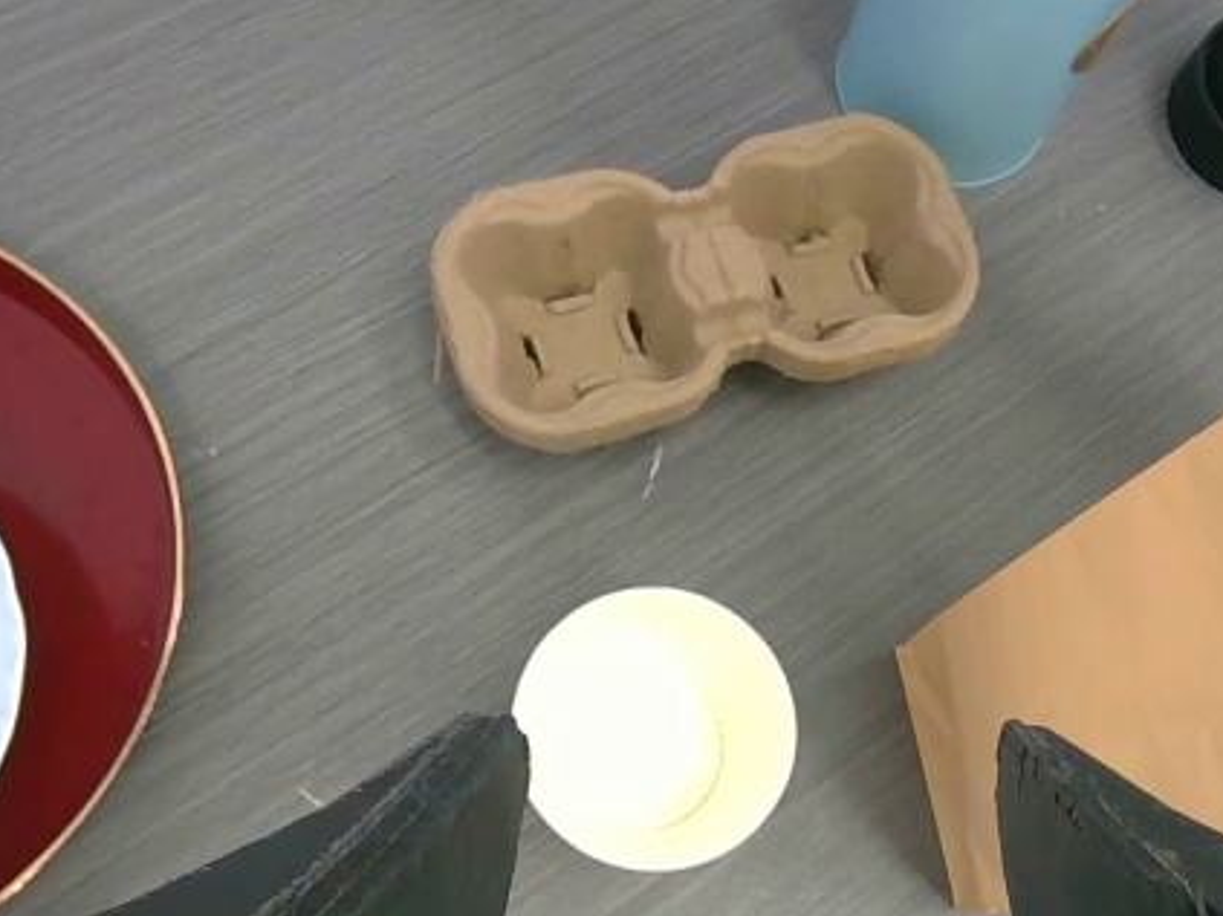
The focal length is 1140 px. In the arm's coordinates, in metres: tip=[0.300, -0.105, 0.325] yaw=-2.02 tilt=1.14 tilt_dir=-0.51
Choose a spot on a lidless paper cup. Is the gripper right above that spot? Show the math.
Lidless paper cup: pixel (654, 729)
Spot straight below the gripper: (668, 831)
Offset right in the picture ≈ -0.004 m
Offset up in the picture ≈ 0.032 m
Picture right, in the arm's axes = (cos(yaw), sin(yaw)) = (cos(-2.02), sin(-2.02)) = (-0.434, -0.901)
Picture up, in the arm's axes = (-sin(yaw), cos(yaw)) = (0.901, -0.434)
Move = offset right × picture right + offset up × picture up = -0.004 × (-0.434, -0.901) + 0.032 × (0.901, -0.434) = (0.031, -0.010) m
Goal = tip + move = (0.300, -0.105) + (0.031, -0.010) = (0.331, -0.115) m
Length of the move = √(0.031² + (-0.010)²) = 0.033 m
Lined up (within 0.02 m)? 0.033 ≥ 0.02, so no
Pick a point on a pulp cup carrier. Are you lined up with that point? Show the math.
Pulp cup carrier: pixel (698, 278)
Spot straight below the gripper: (668, 831)
Offset right in the picture ≈ 0.008 m
Offset up in the picture ≈ 0.213 m
Picture right, in the arm's axes = (cos(yaw), sin(yaw)) = (cos(-2.02), sin(-2.02)) = (-0.434, -0.901)
Picture up, in the arm's axes = (-sin(yaw), cos(yaw)) = (0.901, -0.434)
Move = offset right × picture right + offset up × picture up = 0.008 × (-0.434, -0.901) + 0.213 × (0.901, -0.434) = (0.188, -0.100) m
Goal = tip + move = (0.300, -0.105) + (0.188, -0.100) = (0.488, -0.205) m
Length of the move = √(0.188² + (-0.100)²) = 0.213 m
Lined up (within 0.02 m)? 0.213 ≥ 0.02, so no
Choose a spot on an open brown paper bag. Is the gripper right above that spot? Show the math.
Open brown paper bag: pixel (1140, 683)
Spot straight below the gripper: (668, 831)
Offset right in the picture ≈ 0.110 m
Offset up in the picture ≈ 0.031 m
Picture right, in the arm's axes = (cos(yaw), sin(yaw)) = (cos(-2.02), sin(-2.02)) = (-0.434, -0.901)
Picture up, in the arm's axes = (-sin(yaw), cos(yaw)) = (0.901, -0.434)
Move = offset right × picture right + offset up × picture up = 0.110 × (-0.434, -0.901) + 0.031 × (0.901, -0.434) = (-0.020, -0.113) m
Goal = tip + move = (0.300, -0.105) + (-0.020, -0.113) = (0.280, -0.218) m
Length of the move = √((-0.020)² + (-0.113)²) = 0.115 m
Lined up (within 0.02 m)? 0.115 ≥ 0.02, so no
